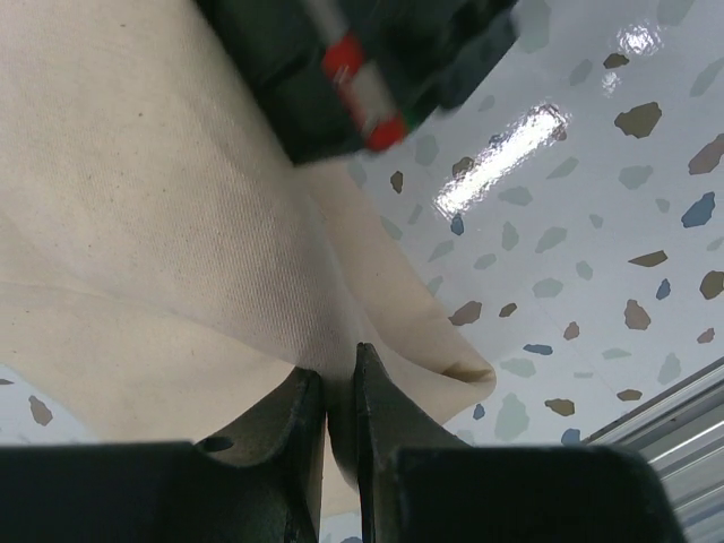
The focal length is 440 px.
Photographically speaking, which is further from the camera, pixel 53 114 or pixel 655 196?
pixel 655 196

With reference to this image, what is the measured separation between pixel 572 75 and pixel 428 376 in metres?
0.161

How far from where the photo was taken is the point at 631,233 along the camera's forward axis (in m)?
0.217

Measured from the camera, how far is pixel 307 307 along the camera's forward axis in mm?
126

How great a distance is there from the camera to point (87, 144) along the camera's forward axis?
144mm

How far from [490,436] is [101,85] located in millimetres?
259

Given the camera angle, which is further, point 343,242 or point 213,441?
point 343,242

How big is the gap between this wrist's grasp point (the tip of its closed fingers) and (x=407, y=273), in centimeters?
8.6

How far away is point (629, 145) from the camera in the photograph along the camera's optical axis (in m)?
0.201

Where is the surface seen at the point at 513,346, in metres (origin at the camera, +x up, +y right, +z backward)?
(-0.040, 0.079, -0.243)

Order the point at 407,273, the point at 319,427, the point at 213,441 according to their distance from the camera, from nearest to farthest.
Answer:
the point at 213,441
the point at 319,427
the point at 407,273

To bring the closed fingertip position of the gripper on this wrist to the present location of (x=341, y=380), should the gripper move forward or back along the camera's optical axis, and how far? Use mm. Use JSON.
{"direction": "back", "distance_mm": 23}

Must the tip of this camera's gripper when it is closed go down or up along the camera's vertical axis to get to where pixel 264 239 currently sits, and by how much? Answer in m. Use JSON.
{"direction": "up", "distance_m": 0.035}

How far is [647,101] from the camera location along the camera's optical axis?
19.3cm

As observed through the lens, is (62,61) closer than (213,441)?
No

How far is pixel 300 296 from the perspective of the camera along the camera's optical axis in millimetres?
126

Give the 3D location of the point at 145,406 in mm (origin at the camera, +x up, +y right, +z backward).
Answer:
(-75, -128, -251)

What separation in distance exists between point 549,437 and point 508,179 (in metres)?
0.162

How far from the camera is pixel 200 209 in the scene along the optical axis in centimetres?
13.4

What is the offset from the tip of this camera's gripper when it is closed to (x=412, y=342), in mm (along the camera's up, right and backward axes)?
(-11, 31, -88)

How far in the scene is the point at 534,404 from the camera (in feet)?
0.846

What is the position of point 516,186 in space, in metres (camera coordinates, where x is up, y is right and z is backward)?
(0.042, 0.070, -0.209)

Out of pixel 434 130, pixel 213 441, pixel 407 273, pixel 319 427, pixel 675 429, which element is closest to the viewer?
pixel 213 441

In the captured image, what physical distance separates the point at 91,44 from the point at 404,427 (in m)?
0.145

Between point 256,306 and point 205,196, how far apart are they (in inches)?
1.44

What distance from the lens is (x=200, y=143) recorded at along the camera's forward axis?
129 millimetres

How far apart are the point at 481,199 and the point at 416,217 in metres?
0.032
